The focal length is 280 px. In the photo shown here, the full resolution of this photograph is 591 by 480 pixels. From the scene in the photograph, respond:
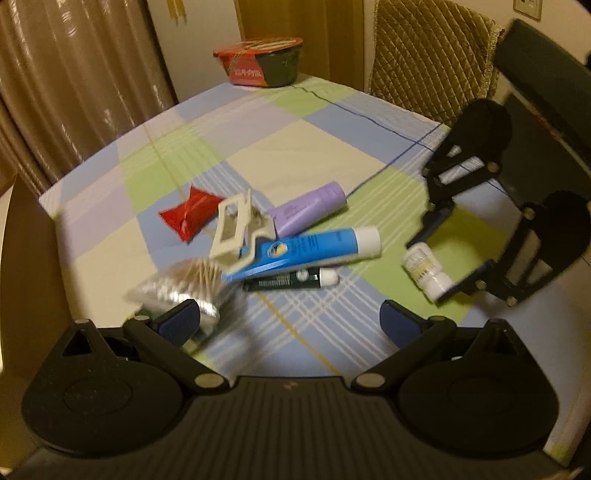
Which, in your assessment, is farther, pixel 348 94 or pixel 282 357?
pixel 348 94

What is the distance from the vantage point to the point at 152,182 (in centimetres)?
36.0

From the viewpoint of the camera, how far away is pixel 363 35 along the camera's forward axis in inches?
30.97

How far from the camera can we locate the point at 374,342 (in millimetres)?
199

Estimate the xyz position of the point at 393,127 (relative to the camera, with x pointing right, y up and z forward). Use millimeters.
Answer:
(158, 165, 380)

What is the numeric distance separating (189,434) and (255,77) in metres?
0.582

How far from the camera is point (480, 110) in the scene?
0.143m

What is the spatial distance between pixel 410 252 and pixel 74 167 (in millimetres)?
1558

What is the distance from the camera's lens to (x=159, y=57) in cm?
103.5

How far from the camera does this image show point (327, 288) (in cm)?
23.4

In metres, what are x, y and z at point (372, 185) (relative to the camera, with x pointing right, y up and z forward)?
(0.095, 0.057, 0.305)

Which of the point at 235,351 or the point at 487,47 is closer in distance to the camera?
the point at 235,351

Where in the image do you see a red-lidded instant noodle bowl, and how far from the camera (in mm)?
(262, 60), 442 mm

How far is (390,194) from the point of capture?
0.966 ft

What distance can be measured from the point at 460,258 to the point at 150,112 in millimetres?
1497

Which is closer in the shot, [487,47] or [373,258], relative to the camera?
[373,258]

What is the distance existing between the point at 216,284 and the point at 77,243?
26.7cm

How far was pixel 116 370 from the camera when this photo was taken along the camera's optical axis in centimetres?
5.7
